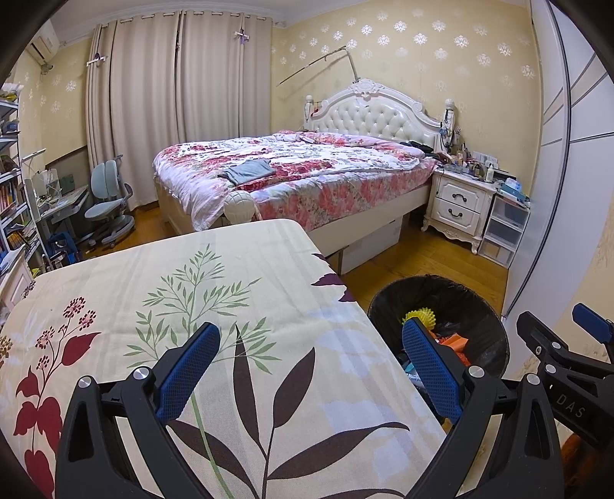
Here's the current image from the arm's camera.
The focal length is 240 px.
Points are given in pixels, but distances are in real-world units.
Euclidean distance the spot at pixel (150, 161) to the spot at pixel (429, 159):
2.9m.
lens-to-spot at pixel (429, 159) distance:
1.6m.
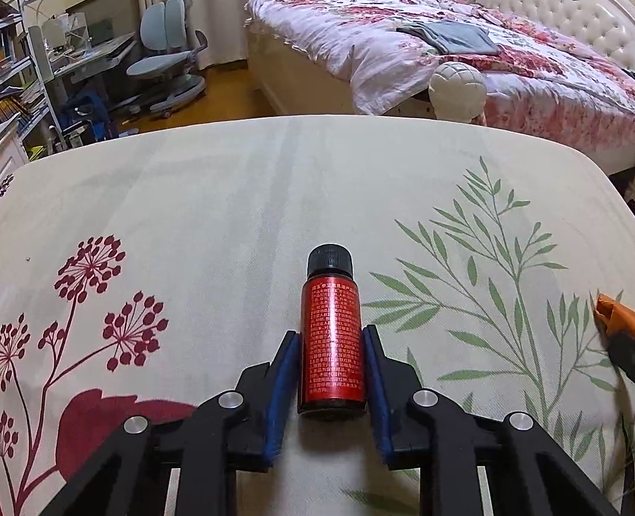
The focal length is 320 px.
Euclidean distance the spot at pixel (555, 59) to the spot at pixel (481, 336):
1.0m.
